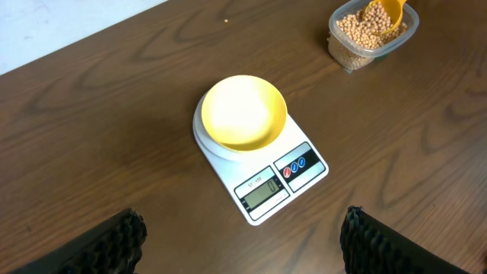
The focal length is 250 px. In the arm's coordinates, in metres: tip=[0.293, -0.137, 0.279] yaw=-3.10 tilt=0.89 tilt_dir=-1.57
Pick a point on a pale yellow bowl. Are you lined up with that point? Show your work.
Pale yellow bowl: pixel (244, 109)
Where the gripper would land, going straight down: (235, 243)
Offset right in the picture ~ 0.009 m
Offset up in the picture ~ 0.196 m
Picture right, in the arm's axes = (cos(yaw), sin(yaw)) = (cos(-3.10), sin(-3.10)) = (-0.999, -0.042)
Picture up, in the arm's axes = (-sin(yaw), cos(yaw)) = (0.042, -0.999)
Move = offset right * picture right + offset up * picture up = 0.009 * (-0.999, -0.042) + 0.196 * (0.042, -0.999) = (-0.001, -0.196) m
Goal = tip + move = (0.293, -0.137) + (-0.001, -0.196) = (0.292, -0.333) m
Distance to move = sqrt((-0.001)**2 + (-0.196)**2) = 0.196 m
Lined up (within 0.02 m)? 0.196 >= 0.02, so no
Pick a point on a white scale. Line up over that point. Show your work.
White scale: pixel (268, 175)
Where the gripper would land, going straight down: (235, 243)
Offset right in the picture ~ 0.047 m
Offset up in the picture ~ 0.095 m
Picture right, in the arm's axes = (cos(yaw), sin(yaw)) = (cos(-3.10), sin(-3.10)) = (-0.999, -0.042)
Picture up, in the arm's axes = (-sin(yaw), cos(yaw)) = (0.042, -0.999)
Move = offset right * picture right + offset up * picture up = 0.047 * (-0.999, -0.042) + 0.095 * (0.042, -0.999) = (-0.043, -0.097) m
Goal = tip + move = (0.293, -0.137) + (-0.043, -0.097) = (0.250, -0.234) m
Distance to move = sqrt((-0.043)**2 + (-0.097)**2) = 0.106 m
Lined up before the move (within 0.02 m)? 0.106 >= 0.02, so no
